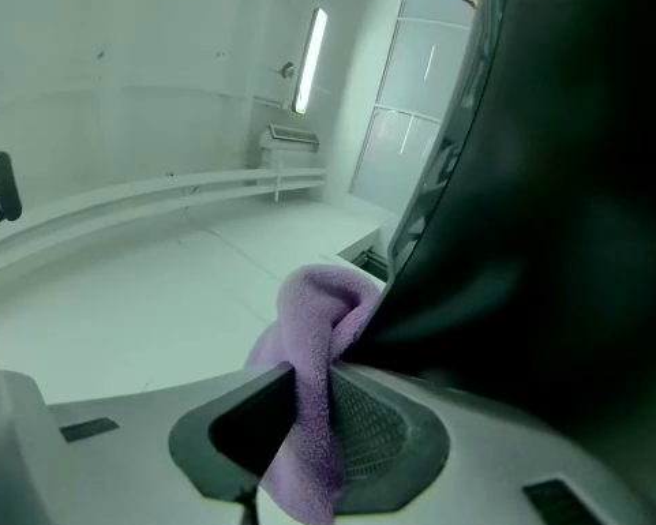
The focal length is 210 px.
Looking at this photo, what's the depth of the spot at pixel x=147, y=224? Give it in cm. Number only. 155.9
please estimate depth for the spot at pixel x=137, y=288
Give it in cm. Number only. 98.9
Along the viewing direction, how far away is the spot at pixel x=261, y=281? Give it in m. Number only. 1.346
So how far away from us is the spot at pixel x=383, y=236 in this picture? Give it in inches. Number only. 108.5
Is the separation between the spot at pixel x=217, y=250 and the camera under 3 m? Yes
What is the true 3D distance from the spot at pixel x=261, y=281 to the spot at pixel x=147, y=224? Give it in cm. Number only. 139.6
